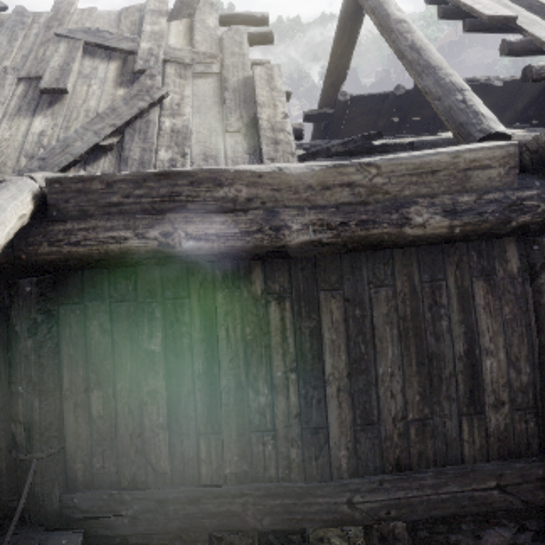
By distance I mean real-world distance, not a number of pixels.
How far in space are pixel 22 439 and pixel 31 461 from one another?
0.21 m

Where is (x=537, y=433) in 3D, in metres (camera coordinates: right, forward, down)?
(2.38, 5.56, 1.40)

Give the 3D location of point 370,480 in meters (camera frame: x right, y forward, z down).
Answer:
(0.85, 5.43, 1.82)

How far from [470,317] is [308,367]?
5.10ft

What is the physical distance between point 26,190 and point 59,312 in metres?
1.14

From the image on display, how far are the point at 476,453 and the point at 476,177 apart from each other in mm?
2539

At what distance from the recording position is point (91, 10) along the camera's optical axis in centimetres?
788

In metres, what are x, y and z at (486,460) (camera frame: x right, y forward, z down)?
(1.93, 5.57, 1.65)

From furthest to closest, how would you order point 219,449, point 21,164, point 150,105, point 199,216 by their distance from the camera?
point 150,105 > point 21,164 > point 219,449 > point 199,216

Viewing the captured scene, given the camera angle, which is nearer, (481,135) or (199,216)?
(199,216)

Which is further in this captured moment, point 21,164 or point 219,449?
point 21,164

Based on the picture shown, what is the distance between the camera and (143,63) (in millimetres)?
6859

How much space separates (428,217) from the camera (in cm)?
501

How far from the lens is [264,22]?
812 centimetres

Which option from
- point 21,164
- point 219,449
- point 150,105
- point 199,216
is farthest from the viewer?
point 150,105

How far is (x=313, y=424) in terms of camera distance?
5330mm

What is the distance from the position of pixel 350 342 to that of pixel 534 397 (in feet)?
5.74

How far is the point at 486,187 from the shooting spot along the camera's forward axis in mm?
5106

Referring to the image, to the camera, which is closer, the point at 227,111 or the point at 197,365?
the point at 197,365

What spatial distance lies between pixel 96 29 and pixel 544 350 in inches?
272

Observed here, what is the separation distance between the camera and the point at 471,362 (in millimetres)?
5377

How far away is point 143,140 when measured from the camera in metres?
5.97

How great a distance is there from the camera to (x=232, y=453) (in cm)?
526
